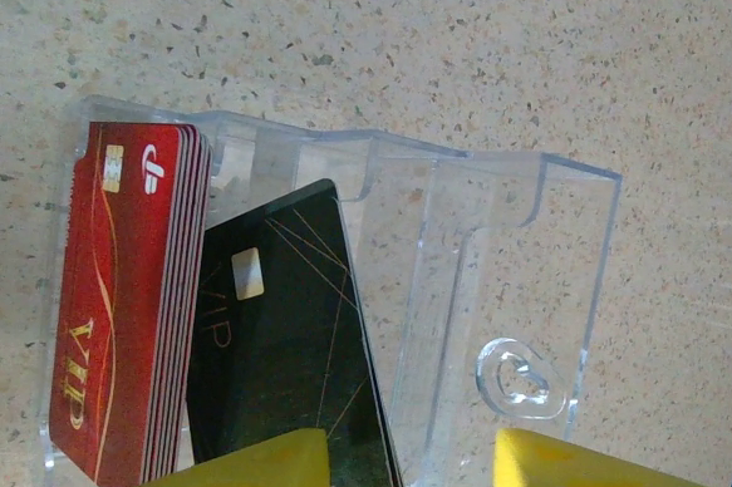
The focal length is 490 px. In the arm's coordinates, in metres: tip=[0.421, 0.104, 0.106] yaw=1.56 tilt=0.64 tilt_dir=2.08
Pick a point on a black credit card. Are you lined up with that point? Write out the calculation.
Black credit card: at (280, 362)
Spot straight below the gripper: (408, 450)
Gap right in the image ≈ -0.015 m
Gap up in the image ≈ 0.013 m
Image right, in the arm's axes = (cos(yaw), sin(yaw)) = (cos(1.56), sin(1.56)) = (0.011, 1.000)
Image up, in the arm's axes = (-sin(yaw), cos(yaw)) = (-1.000, 0.011)
Move = gap right × image right + gap up × image up = -0.015 × (0.011, 1.000) + 0.013 × (-1.000, 0.011) = (-0.013, -0.015) m
Target = tip + move = (0.421, 0.104) + (-0.013, -0.015) = (0.408, 0.089) m
Length of the move = √((-0.013)² + (-0.015)²) = 0.01985 m
Lined up (within 0.02 m)? 0.01985 < 0.02, so yes
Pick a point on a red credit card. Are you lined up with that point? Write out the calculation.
Red credit card: at (123, 180)
Spot straight below the gripper: (408, 450)
Gap right in the image ≈ -0.041 m
Gap up in the image ≈ 0.053 m
Image right, in the arm's axes = (cos(yaw), sin(yaw)) = (cos(1.56), sin(1.56)) = (0.011, 1.000)
Image up, in the arm's axes = (-sin(yaw), cos(yaw)) = (-1.000, 0.011)
Move = gap right × image right + gap up × image up = -0.041 × (0.011, 1.000) + 0.053 × (-1.000, 0.011) = (-0.053, -0.040) m
Target = tip + move = (0.421, 0.104) + (-0.053, -0.040) = (0.368, 0.064) m
Length of the move = √((-0.053)² + (-0.040)²) = 0.066 m
Lined up (within 0.02 m)? 0.066 ≥ 0.02, so no
